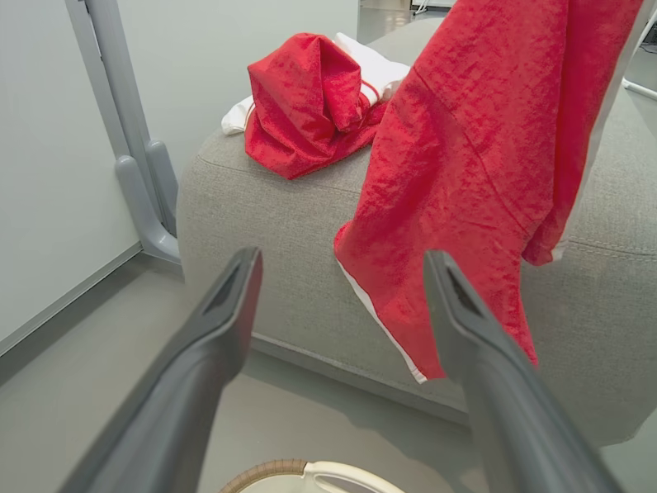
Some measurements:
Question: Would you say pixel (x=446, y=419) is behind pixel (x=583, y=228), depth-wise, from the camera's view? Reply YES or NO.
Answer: YES

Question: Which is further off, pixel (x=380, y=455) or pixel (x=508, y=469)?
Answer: pixel (x=380, y=455)

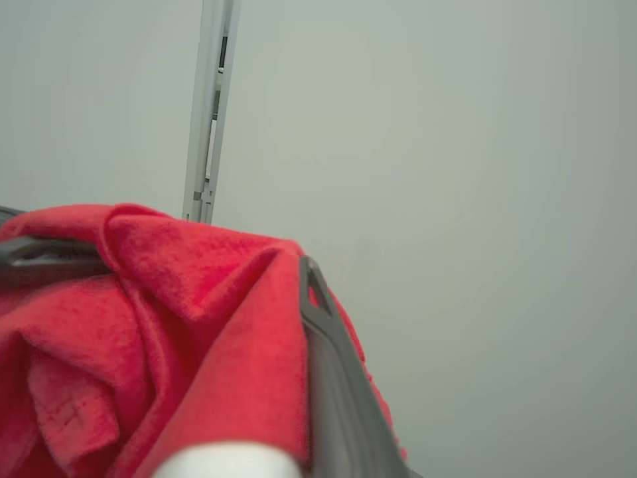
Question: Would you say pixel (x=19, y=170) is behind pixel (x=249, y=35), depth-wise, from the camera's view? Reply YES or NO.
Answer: NO

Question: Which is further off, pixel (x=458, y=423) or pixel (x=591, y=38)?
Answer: pixel (x=458, y=423)

